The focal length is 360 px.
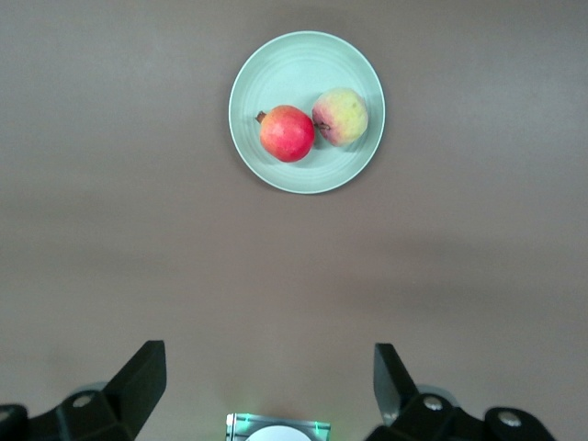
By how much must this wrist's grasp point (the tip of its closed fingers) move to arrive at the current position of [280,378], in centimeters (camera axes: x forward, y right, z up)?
(47.0, -1.7, -22.0)

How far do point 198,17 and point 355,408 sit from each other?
694mm

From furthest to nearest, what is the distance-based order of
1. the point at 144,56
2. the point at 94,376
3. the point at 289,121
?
1. the point at 94,376
2. the point at 144,56
3. the point at 289,121

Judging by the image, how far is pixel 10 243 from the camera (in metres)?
0.588

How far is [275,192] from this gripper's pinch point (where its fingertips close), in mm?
413

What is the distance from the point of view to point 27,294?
1.996ft

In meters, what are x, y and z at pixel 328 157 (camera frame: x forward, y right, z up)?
(0.543, 0.049, 0.098)

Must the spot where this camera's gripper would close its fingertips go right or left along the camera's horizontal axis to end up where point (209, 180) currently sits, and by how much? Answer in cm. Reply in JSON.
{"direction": "left", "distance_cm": 12.5}

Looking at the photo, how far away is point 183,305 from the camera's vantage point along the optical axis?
1.992ft

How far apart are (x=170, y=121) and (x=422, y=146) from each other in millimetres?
386

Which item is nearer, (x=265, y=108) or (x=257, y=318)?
(x=265, y=108)

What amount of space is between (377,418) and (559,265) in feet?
1.348

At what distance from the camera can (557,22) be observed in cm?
49.9

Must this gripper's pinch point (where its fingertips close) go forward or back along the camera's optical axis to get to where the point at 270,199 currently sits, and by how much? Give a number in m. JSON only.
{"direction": "forward", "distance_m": 0.401}

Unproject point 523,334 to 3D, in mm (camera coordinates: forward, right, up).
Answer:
(605, 390, -194)

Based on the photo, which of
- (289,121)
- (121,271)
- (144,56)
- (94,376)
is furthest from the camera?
(94,376)

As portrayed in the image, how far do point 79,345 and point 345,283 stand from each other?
486 mm

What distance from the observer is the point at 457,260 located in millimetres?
579

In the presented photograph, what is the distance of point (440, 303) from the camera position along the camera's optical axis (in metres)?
0.596

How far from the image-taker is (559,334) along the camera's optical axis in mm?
603

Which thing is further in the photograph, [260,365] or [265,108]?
[260,365]

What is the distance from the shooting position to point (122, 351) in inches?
24.78

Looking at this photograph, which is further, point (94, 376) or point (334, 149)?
point (94, 376)

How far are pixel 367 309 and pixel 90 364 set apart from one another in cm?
50.5

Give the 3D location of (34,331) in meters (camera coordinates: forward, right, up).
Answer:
(0.624, -0.464, -0.194)

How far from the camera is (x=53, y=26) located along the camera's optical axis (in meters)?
0.513

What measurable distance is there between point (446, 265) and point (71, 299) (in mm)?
640
